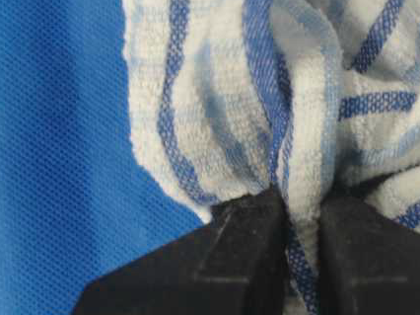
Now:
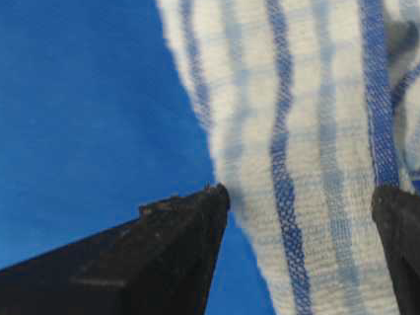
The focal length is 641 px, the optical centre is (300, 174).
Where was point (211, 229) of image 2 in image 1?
on the gripper
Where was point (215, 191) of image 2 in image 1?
on the gripper
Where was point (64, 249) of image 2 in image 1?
on the gripper
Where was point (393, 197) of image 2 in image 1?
on the gripper
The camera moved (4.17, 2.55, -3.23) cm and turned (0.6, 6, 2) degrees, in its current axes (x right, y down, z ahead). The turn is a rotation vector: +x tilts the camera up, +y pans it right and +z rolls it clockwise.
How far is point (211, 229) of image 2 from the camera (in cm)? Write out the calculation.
In image 1: it moves with the camera, so can't triangulate
Estimated depth: about 13.9 cm
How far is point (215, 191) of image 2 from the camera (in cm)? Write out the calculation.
In image 1: it moves with the camera, so can't triangulate
Estimated depth: about 14.8 cm
